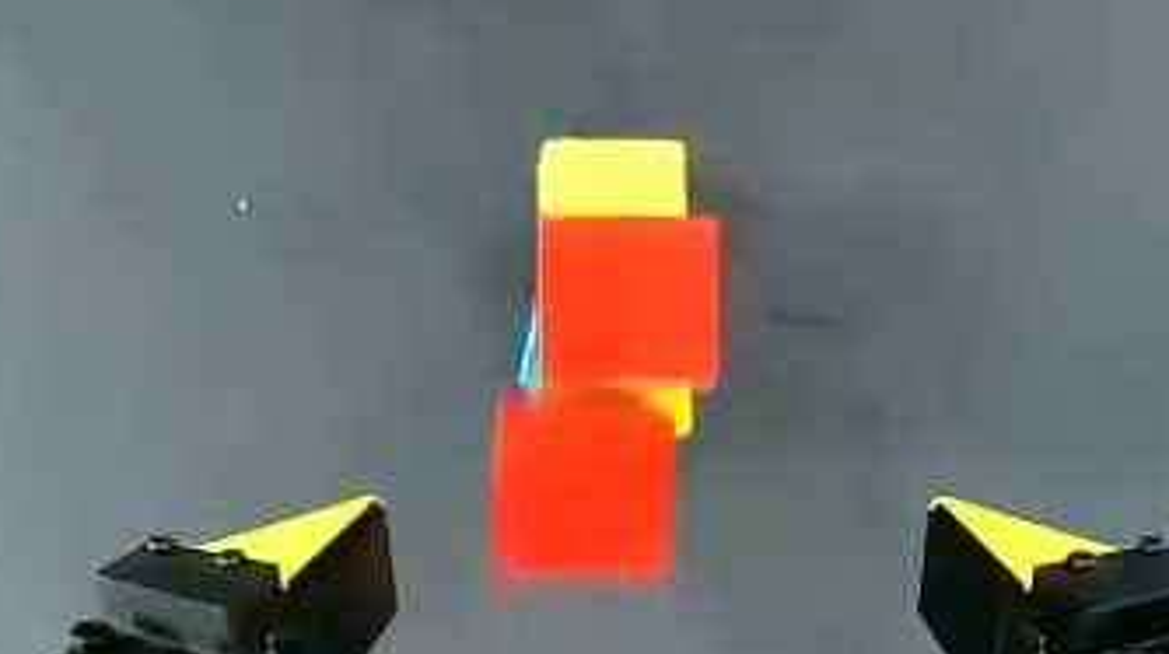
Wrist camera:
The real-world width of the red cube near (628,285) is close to 1.2 inches.
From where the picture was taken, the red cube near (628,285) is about 4.9 inches away.
